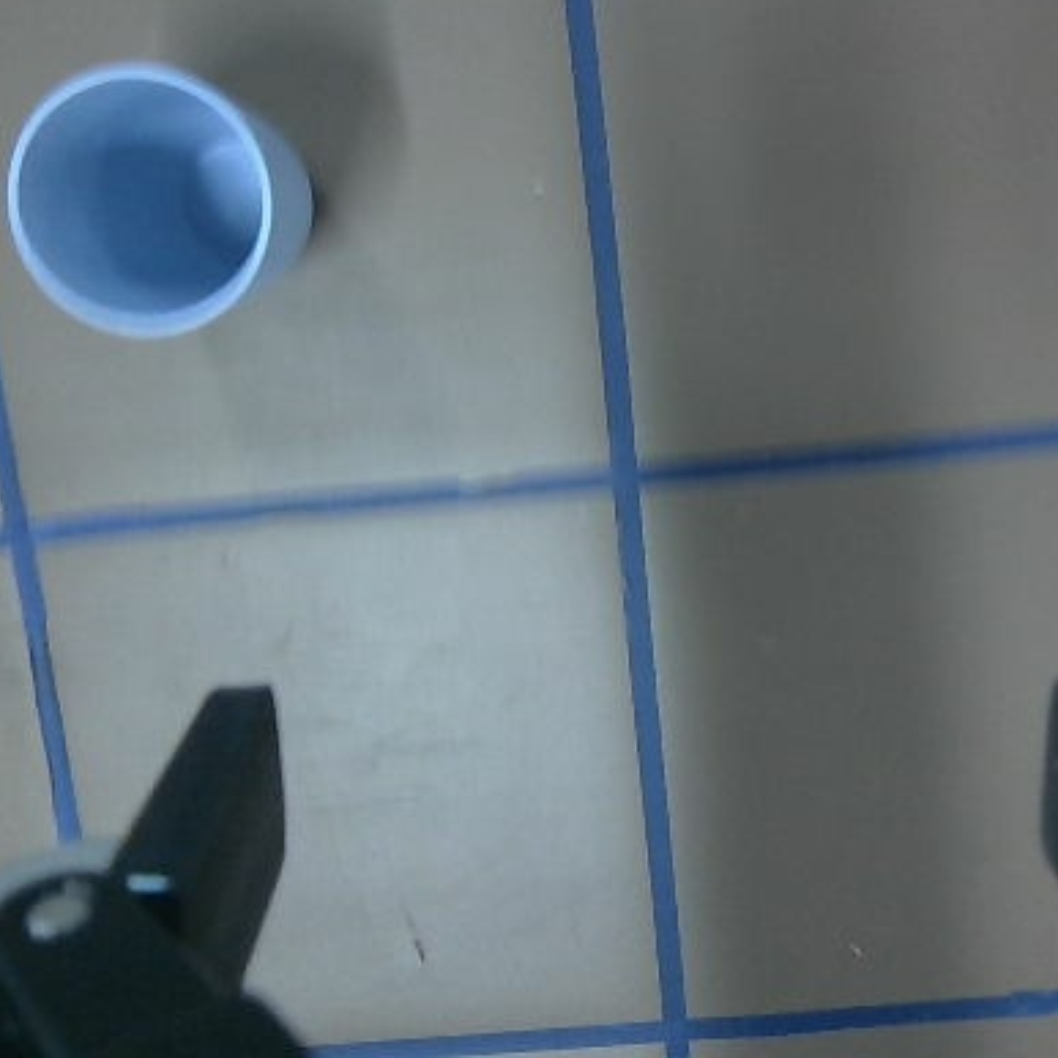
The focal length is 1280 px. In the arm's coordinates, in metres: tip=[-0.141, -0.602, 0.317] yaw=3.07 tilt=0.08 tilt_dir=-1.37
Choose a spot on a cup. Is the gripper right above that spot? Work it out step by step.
Cup: pixel (159, 198)
Where the gripper would land: (638, 384)
Offset right in the image ≈ -0.175 m
Offset up in the image ≈ 0.073 m
Image right, in the arm's axes = (cos(yaw), sin(yaw)) = (cos(3.07), sin(3.07)) = (-0.997, 0.072)
Image up, in the arm's axes = (-sin(yaw), cos(yaw)) = (-0.072, -0.997)
Move = offset right × image right + offset up × image up = -0.175 × (-0.997, 0.072) + 0.073 × (-0.072, -0.997) = (0.169, -0.085) m
Target = tip + move = (-0.141, -0.602) + (0.169, -0.085) = (0.028, -0.687) m
Length of the move = √(0.169² + (-0.085)²) = 0.189 m
Lined up (within 0.02 m)? 0.189 ≥ 0.02, so no
